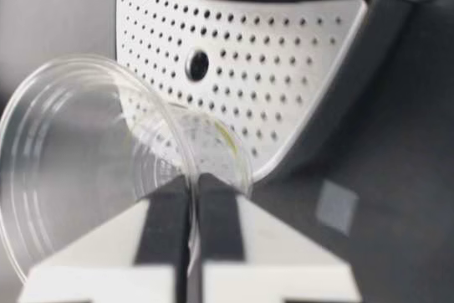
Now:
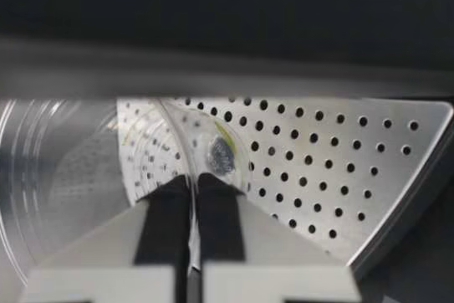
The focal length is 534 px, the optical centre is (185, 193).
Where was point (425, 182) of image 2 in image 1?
[346, 66]
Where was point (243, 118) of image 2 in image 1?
[215, 32]
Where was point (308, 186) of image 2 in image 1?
[261, 80]
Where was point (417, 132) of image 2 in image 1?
[340, 25]
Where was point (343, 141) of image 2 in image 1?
[287, 39]
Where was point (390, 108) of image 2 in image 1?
[321, 8]
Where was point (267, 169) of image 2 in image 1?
[231, 72]
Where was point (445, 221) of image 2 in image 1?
[371, 110]
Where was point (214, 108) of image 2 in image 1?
[192, 26]
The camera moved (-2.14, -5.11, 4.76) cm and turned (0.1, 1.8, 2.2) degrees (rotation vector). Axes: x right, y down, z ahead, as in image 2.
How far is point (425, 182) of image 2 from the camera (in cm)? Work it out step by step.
Match in image 1: (346, 66)
Lens distortion: small
Corrected for the turn = (346, 66) rotated by (-0.1, -1.8, -2.2) degrees = (323, 62)
Parallax in y = 62 - 182 = -120 px
Pixels from centre = 62 - 193 = -131 px
Depth = (focal length * move down - pixels from centre * move ahead) / parallax = (534 * (-5.11) - (-131) * 4.76) / (-120) = (-2728.74 - (-623.56)) / (-120) = -2105.18 / (-120) = 17.5 cm
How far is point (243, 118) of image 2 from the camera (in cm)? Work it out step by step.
Match in image 1: (215, 32)
Lens distortion: small
Corrected for the turn = (215, 32) rotated by (-0.1, -1.8, -2.2) degrees = (192, 32)
Parallax in y = 32 - 118 = -86 px
Pixels from centre = 32 - 193 = -161 px
Depth = (focal length * move down - pixels from centre * move ahead) / parallax = (534 * (-5.11) - (-161) * 4.76) / (-86) = (-2728.74 - (-766.36)) / (-86) = -1962.38 / (-86) = 22.8 cm
